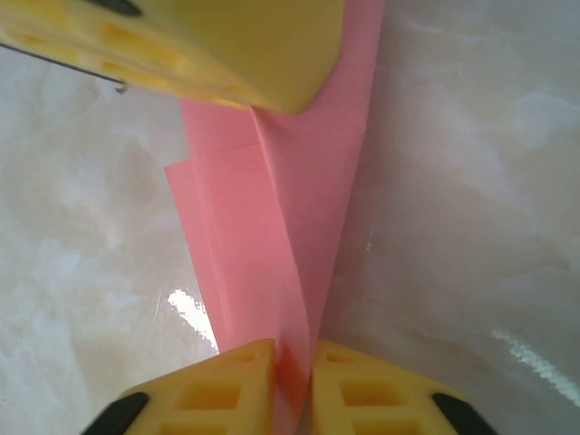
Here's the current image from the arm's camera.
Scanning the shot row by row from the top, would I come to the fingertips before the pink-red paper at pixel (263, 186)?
No.
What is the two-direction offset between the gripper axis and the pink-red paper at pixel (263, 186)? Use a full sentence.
The alignment correction needed for the pink-red paper at pixel (263, 186) in the tool frame is 8 millimetres to the left and 37 millimetres up.
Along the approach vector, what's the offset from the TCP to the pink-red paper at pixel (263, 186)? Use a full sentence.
Ignoring sideways offset, the pink-red paper at pixel (263, 186) is ahead of the fingertips along the approach axis by 27 millimetres.
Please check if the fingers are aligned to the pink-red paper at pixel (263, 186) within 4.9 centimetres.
yes
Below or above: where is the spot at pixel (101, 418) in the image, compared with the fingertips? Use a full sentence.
In the image, the spot at pixel (101, 418) is below the fingertips.
